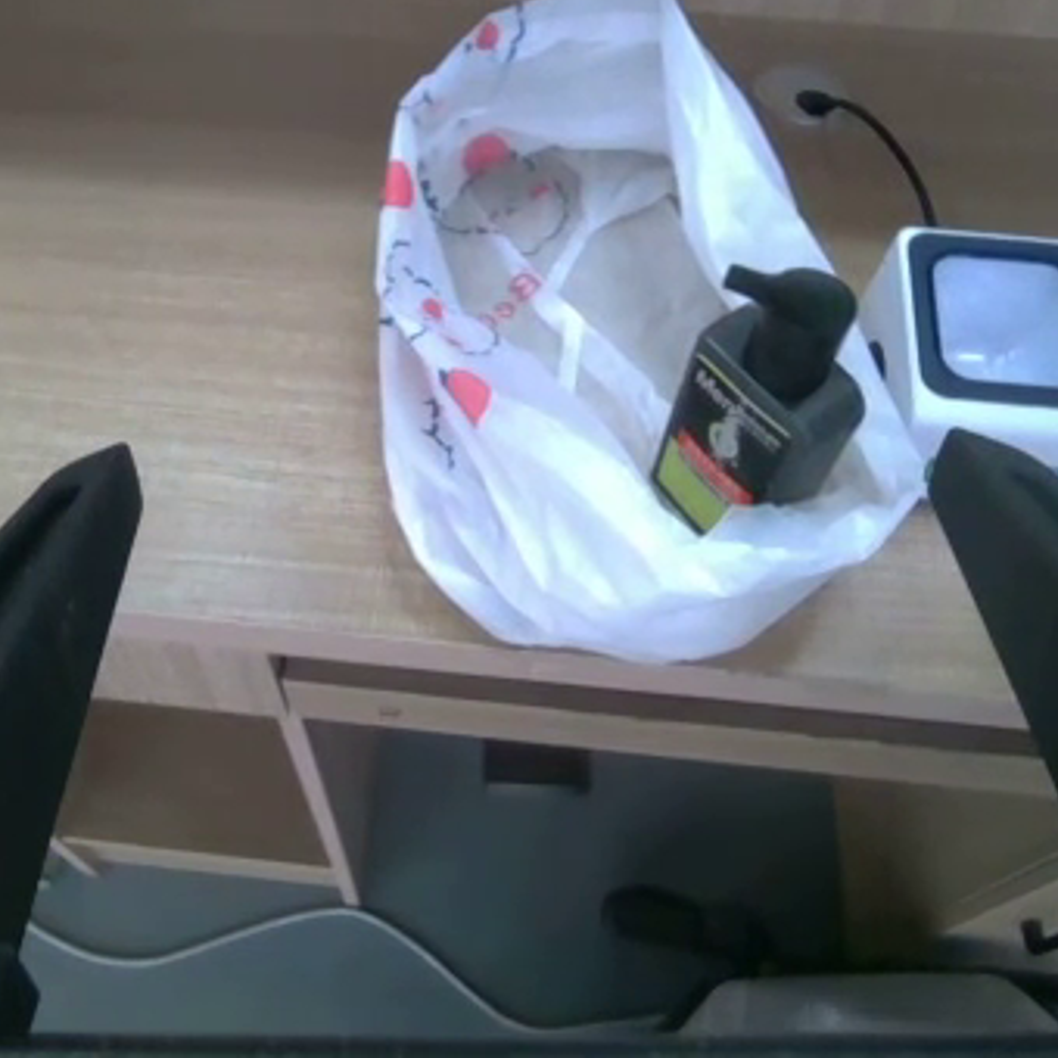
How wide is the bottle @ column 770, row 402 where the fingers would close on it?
64 mm.

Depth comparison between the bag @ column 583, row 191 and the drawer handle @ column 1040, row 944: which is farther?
The drawer handle.

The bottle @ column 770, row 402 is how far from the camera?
369 mm.

